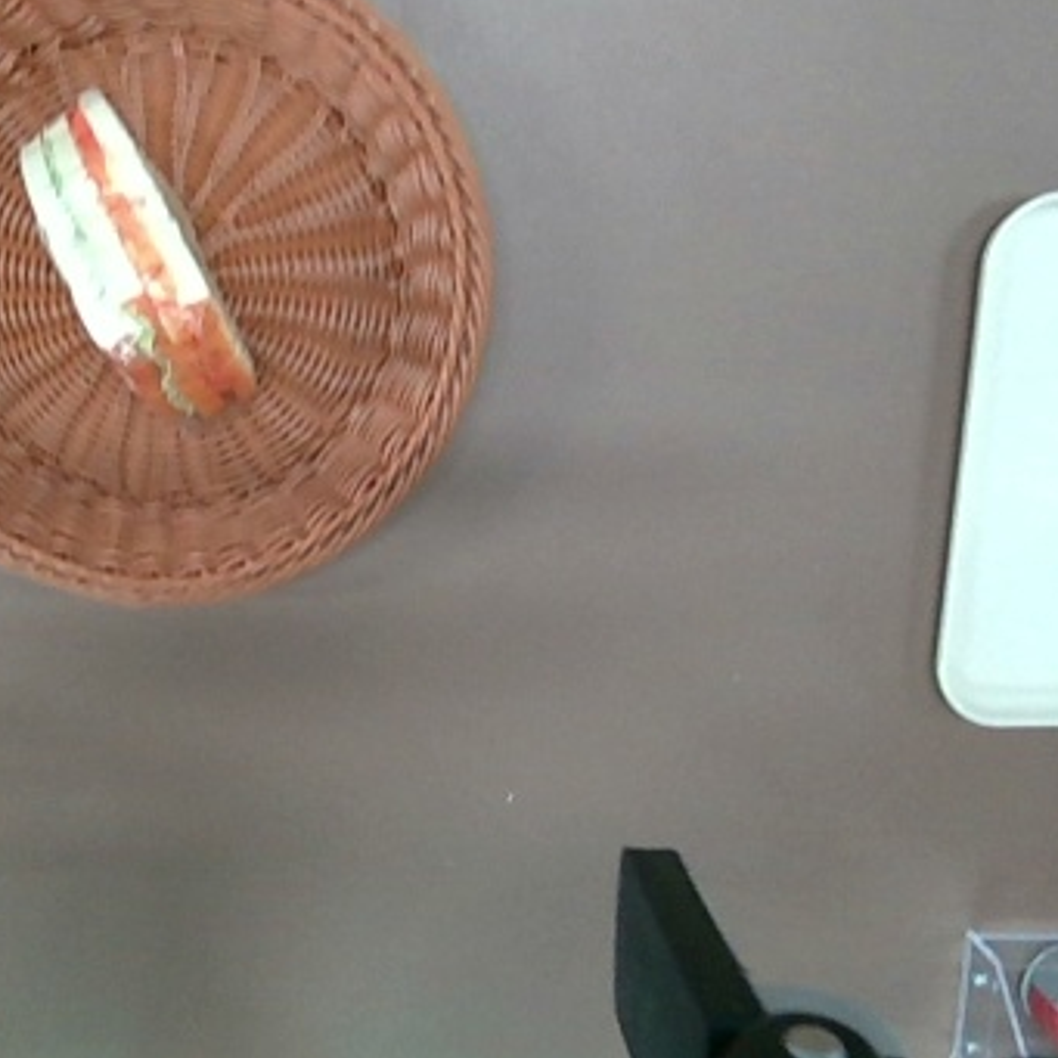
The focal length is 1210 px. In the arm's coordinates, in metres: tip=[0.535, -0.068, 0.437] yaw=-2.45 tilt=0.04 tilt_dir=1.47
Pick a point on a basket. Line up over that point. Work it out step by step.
Basket: at (358, 389)
Spot straight below the gripper: (355, 423)
Gap right in the image ≈ 0.001 m
Gap up in the image ≈ 0.015 m
Image right, in the arm's axes = (cos(yaw), sin(yaw)) = (cos(-2.45), sin(-2.45)) = (-0.770, -0.638)
Image up, in the arm's axes = (-sin(yaw), cos(yaw)) = (0.638, -0.770)
Move = gap right × image right + gap up × image up = 0.001 × (-0.770, -0.638) + 0.015 × (0.638, -0.770) = (0.009, -0.012) m
Target = tip + move = (0.535, -0.068) + (0.009, -0.012) = (0.544, -0.080) m
Length of the move = √(0.009² + (-0.012)²) = 0.015 m
Lined up to begin with (within 0.02 m)? 0.015 < 0.02, so yes
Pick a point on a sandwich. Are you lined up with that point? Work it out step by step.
Sandwich: at (134, 255)
Spot straight below the gripper: (355, 423)
Gap right in the image ≈ -0.083 m
Gap up in the image ≈ 0.079 m
Image right, in the arm's axes = (cos(yaw), sin(yaw)) = (cos(-2.45), sin(-2.45)) = (-0.770, -0.638)
Image up, in the arm's axes = (-sin(yaw), cos(yaw)) = (0.638, -0.770)
Move = gap right × image right + gap up × image up = -0.083 × (-0.770, -0.638) + 0.079 × (0.638, -0.770) = (0.114, -0.008) m
Target = tip + move = (0.535, -0.068) + (0.114, -0.008) = (0.649, -0.076) m
Length of the move = √(0.114² + (-0.008)²) = 0.114 m
Lined up (within 0.02 m)? 0.114 ≥ 0.02, so no
